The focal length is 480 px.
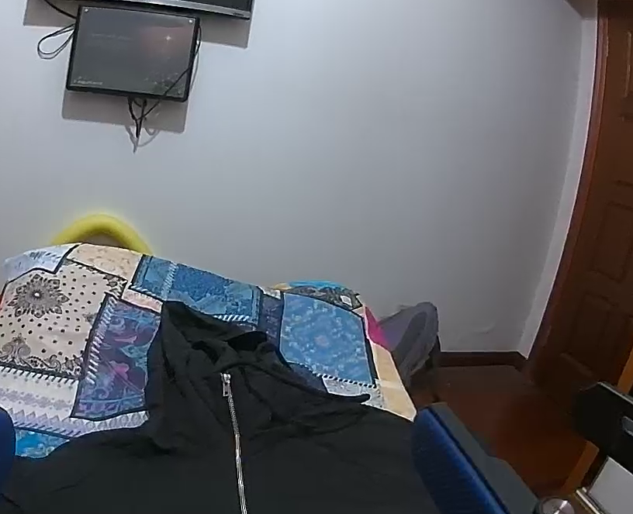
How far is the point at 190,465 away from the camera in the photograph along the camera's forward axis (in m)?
0.466

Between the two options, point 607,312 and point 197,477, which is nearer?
point 197,477

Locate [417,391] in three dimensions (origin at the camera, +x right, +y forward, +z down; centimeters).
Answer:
(42.4, 185.1, 53.0)

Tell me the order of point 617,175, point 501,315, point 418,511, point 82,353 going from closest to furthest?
point 418,511
point 82,353
point 617,175
point 501,315

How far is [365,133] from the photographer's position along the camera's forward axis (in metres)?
1.720

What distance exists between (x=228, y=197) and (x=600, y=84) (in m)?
1.902

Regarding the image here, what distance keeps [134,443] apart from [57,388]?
0.186 m

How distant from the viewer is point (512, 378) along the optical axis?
2.245m

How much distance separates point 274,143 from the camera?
5.284 feet

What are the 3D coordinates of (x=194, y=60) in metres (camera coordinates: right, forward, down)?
(-0.375, 1.430, -0.647)

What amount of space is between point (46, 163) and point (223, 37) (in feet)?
2.369

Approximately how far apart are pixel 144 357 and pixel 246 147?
1067mm

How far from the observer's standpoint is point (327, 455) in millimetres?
497

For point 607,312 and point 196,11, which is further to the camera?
point 607,312

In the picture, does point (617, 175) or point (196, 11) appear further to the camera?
point (617, 175)

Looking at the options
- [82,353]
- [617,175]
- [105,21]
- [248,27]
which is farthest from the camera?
[617,175]

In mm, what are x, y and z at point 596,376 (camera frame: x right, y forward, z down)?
(1333, 1889, 518)

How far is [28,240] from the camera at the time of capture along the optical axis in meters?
1.390

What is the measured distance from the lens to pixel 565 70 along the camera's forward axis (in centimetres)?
201.0

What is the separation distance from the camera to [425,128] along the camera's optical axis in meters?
1.803

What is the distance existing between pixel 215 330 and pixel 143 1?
3.662 ft

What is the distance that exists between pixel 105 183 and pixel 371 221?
3.244 feet

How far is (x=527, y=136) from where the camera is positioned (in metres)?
2.011
